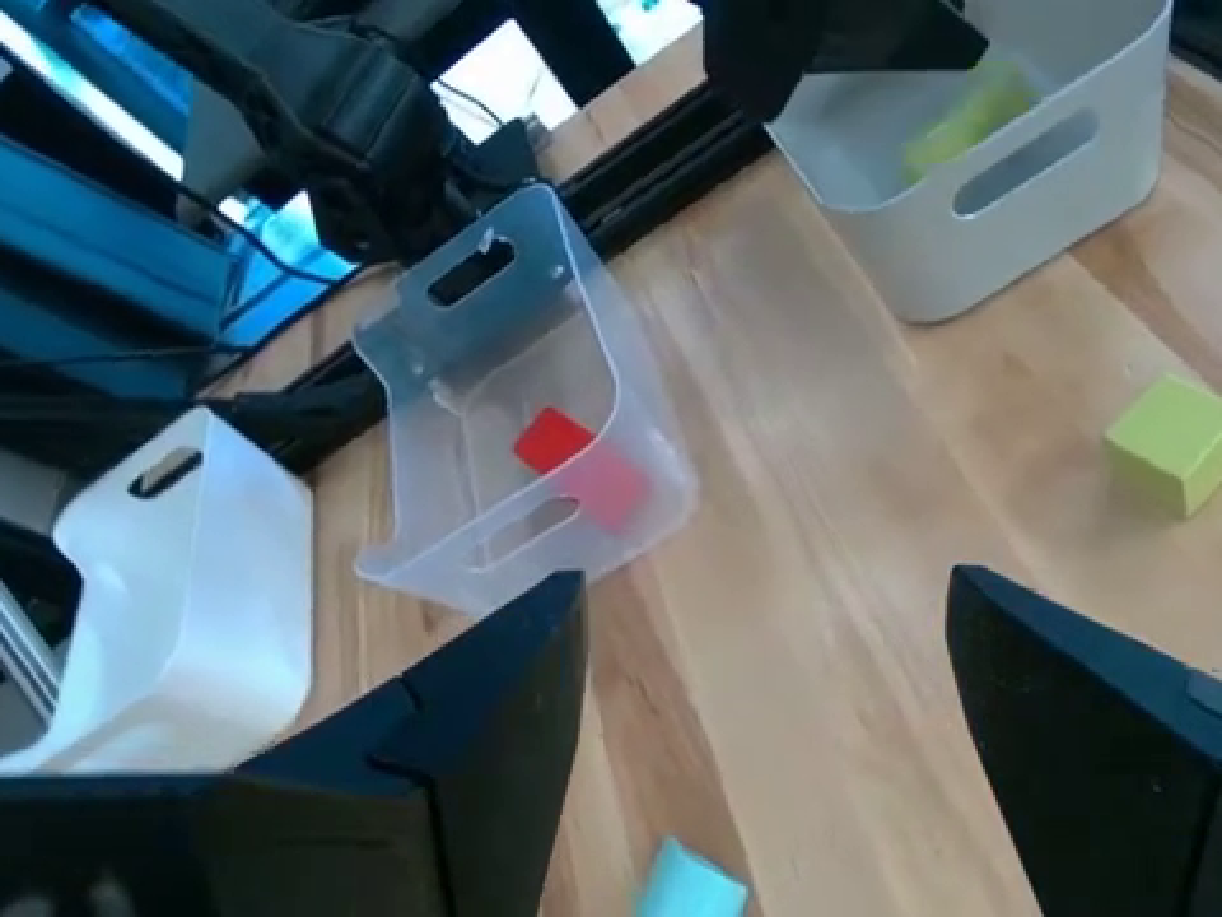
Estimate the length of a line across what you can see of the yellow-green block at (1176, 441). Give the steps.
Real size ~ 3.5 cm
Edge pixels: (1136, 401), (1217, 482)
Size in the image = sqrt((1217 - 1136)**2 + (482 - 401)**2) = 115 px
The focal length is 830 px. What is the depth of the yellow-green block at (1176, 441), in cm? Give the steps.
Distance = focal length * real size / size in the image = 830 * 3.5 / 115 = 25.3 cm
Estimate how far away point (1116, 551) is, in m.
0.280
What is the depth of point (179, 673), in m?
0.376
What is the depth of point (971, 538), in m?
0.307
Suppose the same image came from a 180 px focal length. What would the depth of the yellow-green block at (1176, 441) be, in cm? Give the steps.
Distance = focal length * real size / size in the image = 180 * 3.5 / 115 = 5.5 cm
